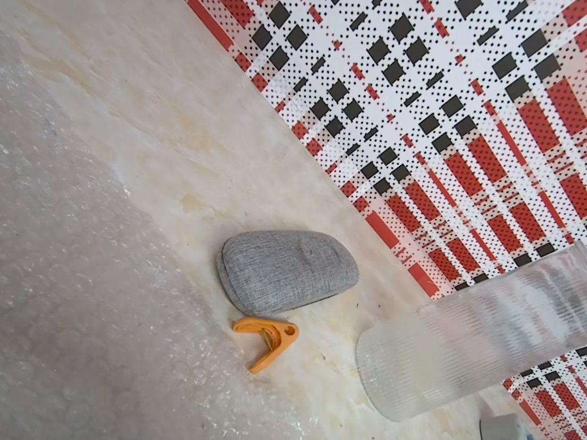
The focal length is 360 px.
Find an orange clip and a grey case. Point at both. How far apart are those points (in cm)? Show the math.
Orange clip: pixel (280, 333), depth ≈ 26.1 cm
Grey case: pixel (280, 269), depth ≈ 25.8 cm
Gap in the image plane ≈ 4.4 cm
Depth gap = 26.1 − 25.8 = 0.3 cm
Distance = √(gap in the image plane² + depth gap²) = √(4.4² + 0.3²) = 4.4 cm
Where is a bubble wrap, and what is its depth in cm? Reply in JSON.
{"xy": [10, 336], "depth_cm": 15.4}
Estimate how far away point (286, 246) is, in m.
0.276
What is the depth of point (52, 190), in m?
0.198
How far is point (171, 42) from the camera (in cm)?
35.8
